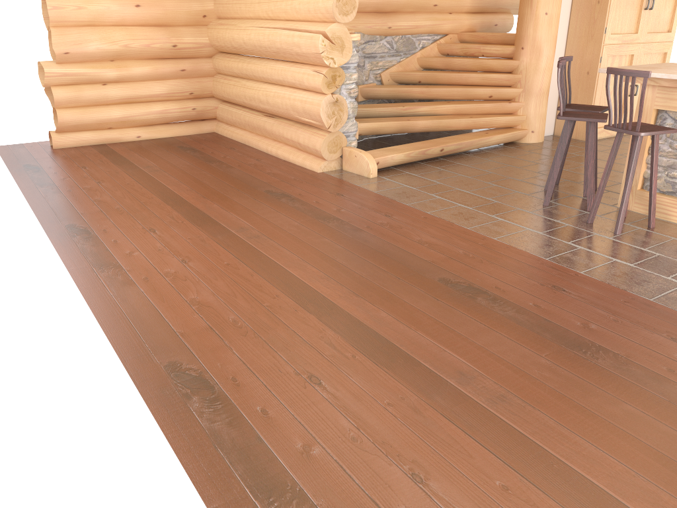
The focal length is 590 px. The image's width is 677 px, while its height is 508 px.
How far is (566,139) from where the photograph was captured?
542 centimetres

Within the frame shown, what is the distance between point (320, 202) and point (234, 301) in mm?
2184

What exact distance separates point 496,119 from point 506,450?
250 inches

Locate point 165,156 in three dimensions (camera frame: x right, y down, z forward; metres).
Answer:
(-2.24, -1.27, 7.61)

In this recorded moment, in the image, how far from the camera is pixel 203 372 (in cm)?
304

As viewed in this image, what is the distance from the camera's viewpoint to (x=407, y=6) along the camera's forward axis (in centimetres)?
819

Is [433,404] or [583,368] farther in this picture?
[583,368]

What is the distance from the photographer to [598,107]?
582cm

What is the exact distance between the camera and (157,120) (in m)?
8.64

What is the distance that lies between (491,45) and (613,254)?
484 centimetres

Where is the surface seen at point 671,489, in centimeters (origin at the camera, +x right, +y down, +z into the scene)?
(130, 92, 229)

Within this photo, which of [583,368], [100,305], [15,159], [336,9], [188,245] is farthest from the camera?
[15,159]

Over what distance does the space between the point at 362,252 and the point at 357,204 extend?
1.23 m

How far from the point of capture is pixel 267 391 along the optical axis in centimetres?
288

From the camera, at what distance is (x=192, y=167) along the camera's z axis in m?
7.06

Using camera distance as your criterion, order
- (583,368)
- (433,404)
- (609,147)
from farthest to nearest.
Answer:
(609,147) → (583,368) → (433,404)

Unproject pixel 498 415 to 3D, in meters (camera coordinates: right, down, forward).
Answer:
(0.74, 0.75, 2.72)

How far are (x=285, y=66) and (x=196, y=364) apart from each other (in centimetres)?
492

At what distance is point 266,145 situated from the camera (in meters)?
7.79

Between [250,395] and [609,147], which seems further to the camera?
[609,147]

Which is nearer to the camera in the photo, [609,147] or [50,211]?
[50,211]

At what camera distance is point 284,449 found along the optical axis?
2501 millimetres

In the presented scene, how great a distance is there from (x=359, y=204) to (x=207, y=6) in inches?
185
